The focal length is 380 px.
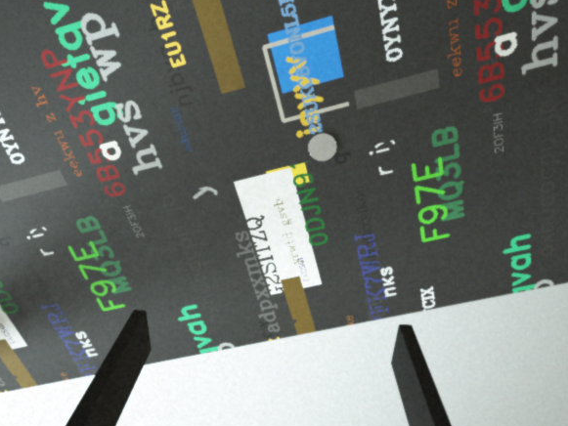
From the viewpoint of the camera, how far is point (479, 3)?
0.730 feet

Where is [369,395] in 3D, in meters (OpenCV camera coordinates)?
(0.313, 0.672, 1.427)

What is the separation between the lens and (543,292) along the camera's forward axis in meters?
1.234

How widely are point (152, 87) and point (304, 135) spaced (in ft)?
0.339

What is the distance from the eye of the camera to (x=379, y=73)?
239mm

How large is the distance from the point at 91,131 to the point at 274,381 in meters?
1.332

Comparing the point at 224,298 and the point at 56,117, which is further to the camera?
the point at 224,298

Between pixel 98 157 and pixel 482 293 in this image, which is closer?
pixel 98 157

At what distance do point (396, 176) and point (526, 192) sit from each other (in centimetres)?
9.3

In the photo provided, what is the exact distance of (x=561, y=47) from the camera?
0.761 ft

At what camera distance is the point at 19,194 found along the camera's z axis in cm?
27.5

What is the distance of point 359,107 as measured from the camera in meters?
0.248

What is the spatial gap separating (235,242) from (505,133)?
0.202 metres

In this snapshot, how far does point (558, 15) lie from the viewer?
22.5 cm

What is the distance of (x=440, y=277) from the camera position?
30.1cm

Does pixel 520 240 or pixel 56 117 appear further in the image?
pixel 520 240

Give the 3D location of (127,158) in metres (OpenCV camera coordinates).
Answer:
(-0.108, -0.038, 0.263)

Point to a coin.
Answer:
(322, 147)
